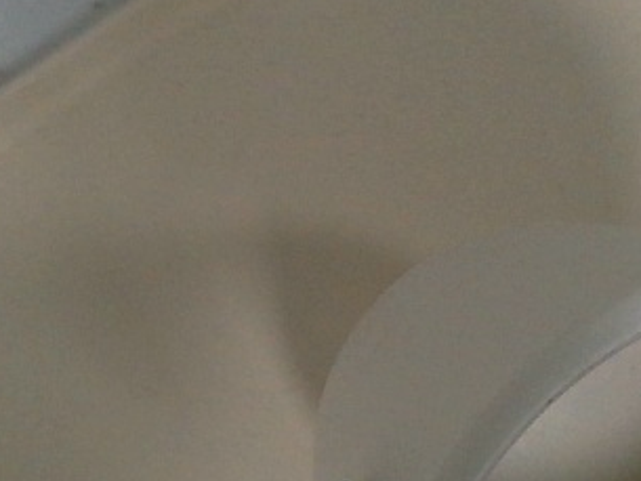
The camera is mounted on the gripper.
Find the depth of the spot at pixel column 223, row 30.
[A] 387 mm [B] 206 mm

[B] 206 mm

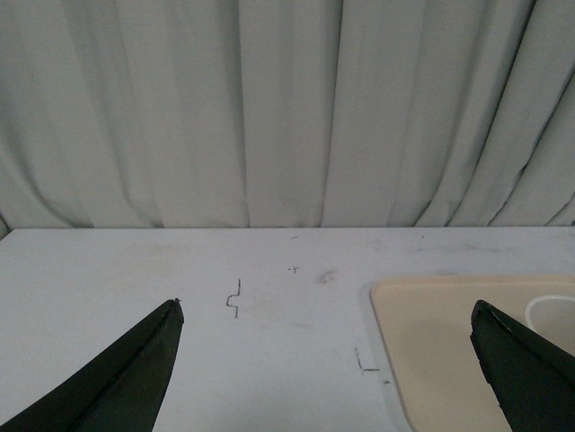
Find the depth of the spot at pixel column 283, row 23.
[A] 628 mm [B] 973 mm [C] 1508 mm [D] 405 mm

[D] 405 mm

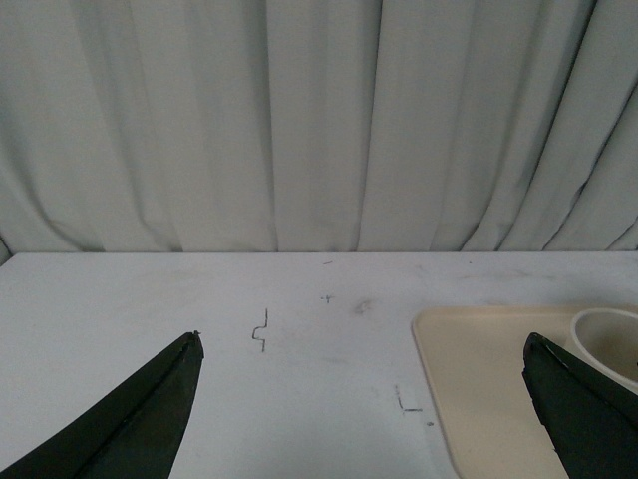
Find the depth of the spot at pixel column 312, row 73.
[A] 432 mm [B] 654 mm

[A] 432 mm

